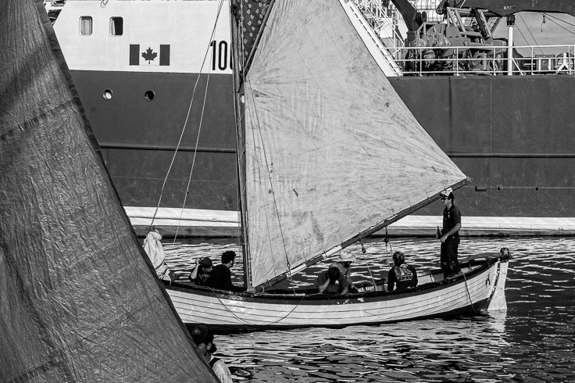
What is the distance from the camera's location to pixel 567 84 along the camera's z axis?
35.0m

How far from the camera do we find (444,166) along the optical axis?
21.7m

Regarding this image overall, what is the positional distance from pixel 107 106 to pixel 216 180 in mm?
3998

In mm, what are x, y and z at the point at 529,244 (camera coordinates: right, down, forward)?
(7273, 1589, 33328)

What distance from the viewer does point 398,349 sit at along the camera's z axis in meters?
19.2

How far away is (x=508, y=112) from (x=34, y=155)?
2725 cm

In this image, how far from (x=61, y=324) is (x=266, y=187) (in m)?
11.0

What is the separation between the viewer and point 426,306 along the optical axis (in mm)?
21714

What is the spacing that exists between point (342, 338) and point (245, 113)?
14.6ft

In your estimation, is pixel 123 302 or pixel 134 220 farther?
pixel 134 220

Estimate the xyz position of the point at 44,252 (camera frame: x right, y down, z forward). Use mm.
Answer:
(-2069, 522, 9386)

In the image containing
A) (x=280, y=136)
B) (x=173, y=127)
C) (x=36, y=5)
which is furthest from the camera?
(x=173, y=127)

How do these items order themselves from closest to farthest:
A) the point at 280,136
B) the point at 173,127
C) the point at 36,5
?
the point at 36,5
the point at 280,136
the point at 173,127

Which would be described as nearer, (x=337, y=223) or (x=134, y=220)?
(x=337, y=223)

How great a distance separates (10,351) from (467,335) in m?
12.5

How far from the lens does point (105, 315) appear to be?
9.50 meters

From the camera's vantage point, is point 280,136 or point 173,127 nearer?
point 280,136

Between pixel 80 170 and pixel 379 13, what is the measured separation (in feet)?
96.9

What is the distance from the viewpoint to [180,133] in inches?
1323

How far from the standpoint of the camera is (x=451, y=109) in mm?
34977

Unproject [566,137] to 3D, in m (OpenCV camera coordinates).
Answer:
(8.75, -1.68, 34.94)

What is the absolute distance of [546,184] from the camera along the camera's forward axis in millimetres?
35062

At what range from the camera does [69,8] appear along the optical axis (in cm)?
3451
